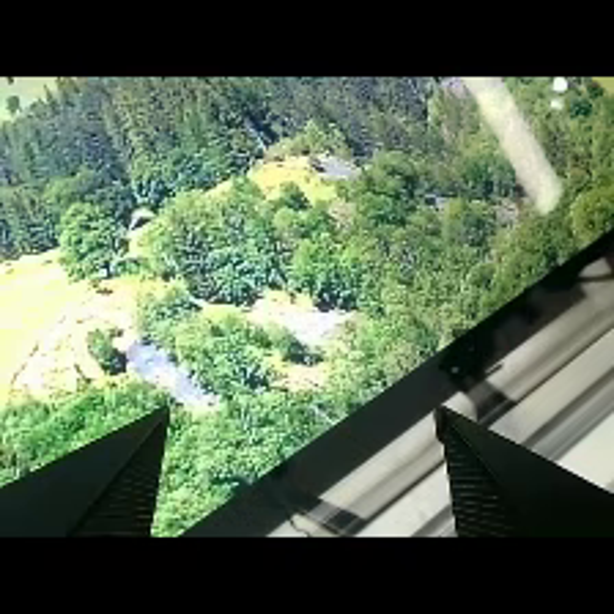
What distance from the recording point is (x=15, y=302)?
379 mm

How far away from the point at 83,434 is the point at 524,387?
295 mm

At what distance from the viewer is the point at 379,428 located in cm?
42.8

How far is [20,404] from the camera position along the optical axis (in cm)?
37.4

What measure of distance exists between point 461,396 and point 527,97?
22.8cm

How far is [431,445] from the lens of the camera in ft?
1.431

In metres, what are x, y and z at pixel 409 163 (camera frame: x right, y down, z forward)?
(0.085, -0.107, 0.456)

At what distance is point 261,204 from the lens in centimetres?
42.5

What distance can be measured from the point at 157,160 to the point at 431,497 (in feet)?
0.916

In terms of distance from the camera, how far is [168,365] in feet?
1.302

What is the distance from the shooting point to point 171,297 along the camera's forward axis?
0.403 meters

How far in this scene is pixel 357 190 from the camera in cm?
44.3

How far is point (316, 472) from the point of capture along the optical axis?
0.414 meters

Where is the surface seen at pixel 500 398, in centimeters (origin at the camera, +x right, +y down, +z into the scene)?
(14.7, 5.6, 45.4)

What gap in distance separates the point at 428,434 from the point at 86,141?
0.943 ft

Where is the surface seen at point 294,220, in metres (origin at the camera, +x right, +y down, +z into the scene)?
(0.005, -0.063, 0.429)

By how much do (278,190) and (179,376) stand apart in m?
0.136

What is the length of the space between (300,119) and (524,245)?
0.602ft
